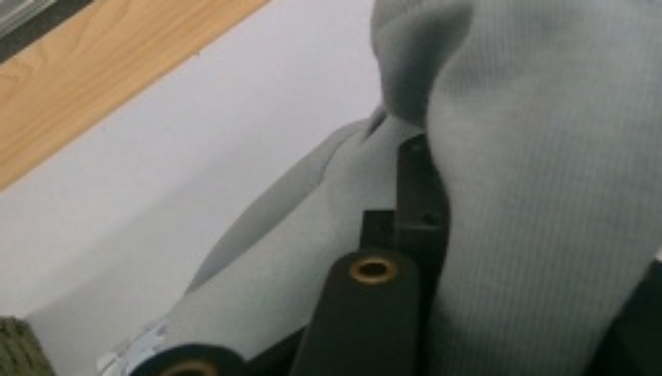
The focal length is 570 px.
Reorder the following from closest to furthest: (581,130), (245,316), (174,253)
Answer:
(581,130) < (245,316) < (174,253)

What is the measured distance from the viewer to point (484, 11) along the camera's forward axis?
2.66 inches

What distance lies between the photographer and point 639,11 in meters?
0.058

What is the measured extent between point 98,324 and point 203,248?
0.247ft

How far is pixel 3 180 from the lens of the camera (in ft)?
1.364

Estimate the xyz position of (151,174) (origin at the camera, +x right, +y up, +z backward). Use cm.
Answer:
(-11.2, 0.9, -37.7)

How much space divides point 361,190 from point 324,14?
0.290 metres

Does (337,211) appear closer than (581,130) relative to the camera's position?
No

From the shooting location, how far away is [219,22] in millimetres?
412

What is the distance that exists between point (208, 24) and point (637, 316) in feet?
1.288

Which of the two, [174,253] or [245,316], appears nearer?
[245,316]

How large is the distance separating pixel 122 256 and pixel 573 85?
13.74 inches

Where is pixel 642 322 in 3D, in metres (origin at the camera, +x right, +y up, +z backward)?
(0.036, -0.016, -0.063)

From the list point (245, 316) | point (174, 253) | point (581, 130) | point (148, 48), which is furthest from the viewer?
point (148, 48)

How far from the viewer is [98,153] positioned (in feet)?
1.268

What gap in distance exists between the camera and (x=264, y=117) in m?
0.371

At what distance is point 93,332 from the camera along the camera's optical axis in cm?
36.5

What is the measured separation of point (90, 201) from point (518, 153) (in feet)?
1.179

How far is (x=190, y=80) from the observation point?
385 mm

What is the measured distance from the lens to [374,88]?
14.19 inches

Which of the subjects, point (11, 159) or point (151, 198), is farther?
point (11, 159)

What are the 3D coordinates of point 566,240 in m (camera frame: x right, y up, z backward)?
(0.027, -0.006, -0.064)

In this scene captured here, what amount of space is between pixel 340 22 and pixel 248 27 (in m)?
0.062
